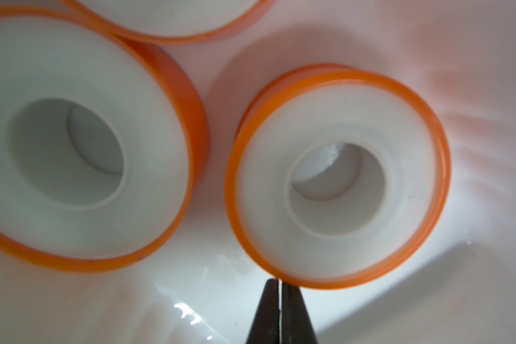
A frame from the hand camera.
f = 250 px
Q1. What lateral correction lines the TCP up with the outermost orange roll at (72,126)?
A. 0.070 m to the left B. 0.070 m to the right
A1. A.

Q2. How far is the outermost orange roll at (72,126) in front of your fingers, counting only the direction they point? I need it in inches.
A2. 0.5 in

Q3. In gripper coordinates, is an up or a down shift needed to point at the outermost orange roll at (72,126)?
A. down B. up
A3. B.

